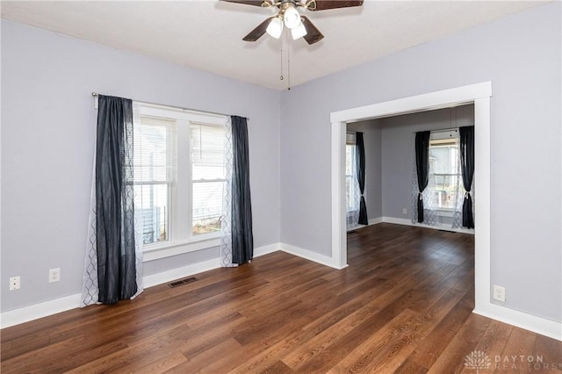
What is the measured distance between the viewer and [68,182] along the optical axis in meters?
2.79

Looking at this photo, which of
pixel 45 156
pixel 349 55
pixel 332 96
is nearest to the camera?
pixel 45 156

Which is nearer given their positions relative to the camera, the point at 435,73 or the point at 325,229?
the point at 435,73

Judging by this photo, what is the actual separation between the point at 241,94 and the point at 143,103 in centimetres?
146

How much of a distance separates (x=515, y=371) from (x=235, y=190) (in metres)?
3.36

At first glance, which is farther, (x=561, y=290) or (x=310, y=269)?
(x=310, y=269)

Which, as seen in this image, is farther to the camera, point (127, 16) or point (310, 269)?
point (310, 269)

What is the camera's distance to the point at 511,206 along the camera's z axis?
8.02ft

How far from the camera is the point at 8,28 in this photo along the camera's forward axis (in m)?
2.47

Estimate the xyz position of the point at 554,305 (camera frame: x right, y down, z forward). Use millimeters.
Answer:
(2280, 985, 2246)

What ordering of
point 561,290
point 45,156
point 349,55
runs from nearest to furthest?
1. point 561,290
2. point 45,156
3. point 349,55

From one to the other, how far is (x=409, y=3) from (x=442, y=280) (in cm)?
311

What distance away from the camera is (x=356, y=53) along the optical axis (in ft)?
10.5

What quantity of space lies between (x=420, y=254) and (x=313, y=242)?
6.02 ft

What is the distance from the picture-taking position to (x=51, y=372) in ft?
6.23

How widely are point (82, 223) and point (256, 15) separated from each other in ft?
9.00

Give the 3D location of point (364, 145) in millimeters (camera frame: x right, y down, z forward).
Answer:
(2174, -1081, 6984)

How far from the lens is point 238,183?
4.01 meters

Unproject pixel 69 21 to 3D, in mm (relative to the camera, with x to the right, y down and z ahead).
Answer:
(-1970, -1544, 2514)

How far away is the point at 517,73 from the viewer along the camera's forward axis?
93.7 inches

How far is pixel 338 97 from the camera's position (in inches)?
151

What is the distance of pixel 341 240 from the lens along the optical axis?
3.90 m

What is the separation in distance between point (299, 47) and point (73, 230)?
3.15 meters
